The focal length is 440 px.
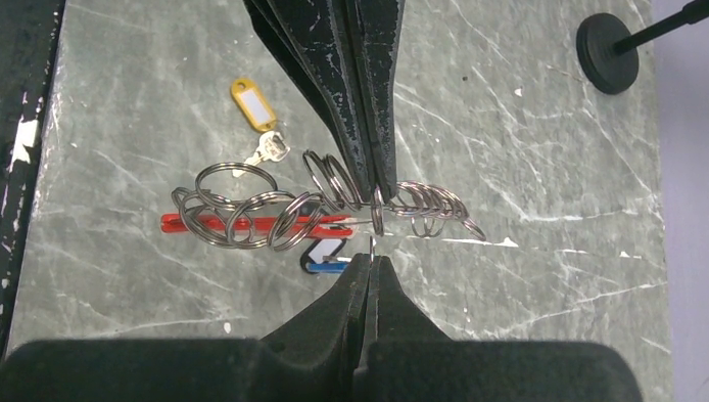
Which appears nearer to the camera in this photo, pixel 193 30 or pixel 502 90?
pixel 193 30

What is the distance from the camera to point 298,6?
0.363 ft

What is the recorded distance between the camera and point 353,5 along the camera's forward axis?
11.4 centimetres

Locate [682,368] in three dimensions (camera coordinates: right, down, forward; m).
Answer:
(0.433, 0.221, 0.544)

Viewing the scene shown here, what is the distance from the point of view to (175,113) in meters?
0.36

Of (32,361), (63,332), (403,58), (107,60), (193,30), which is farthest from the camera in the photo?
(403,58)

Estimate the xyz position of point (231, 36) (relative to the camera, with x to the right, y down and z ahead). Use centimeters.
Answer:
(-10.3, -13.8, 38.2)

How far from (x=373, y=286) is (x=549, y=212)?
450mm

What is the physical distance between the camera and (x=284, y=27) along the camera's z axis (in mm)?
114

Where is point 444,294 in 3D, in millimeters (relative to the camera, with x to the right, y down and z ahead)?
(90, 92, 430)

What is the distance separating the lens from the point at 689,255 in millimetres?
557

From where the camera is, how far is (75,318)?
31.3 cm

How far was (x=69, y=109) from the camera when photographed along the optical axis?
330 millimetres

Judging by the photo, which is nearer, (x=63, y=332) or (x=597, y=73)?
(x=63, y=332)

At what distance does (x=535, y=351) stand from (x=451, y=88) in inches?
18.26

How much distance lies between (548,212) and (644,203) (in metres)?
0.19

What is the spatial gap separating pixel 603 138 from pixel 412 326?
1.895 feet

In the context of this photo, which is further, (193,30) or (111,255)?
(193,30)

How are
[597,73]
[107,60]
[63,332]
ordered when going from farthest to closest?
[597,73] → [107,60] → [63,332]

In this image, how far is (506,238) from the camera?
0.47 metres

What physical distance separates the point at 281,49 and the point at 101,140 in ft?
0.78

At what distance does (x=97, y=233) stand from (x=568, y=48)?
556mm

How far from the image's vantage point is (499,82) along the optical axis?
496 millimetres
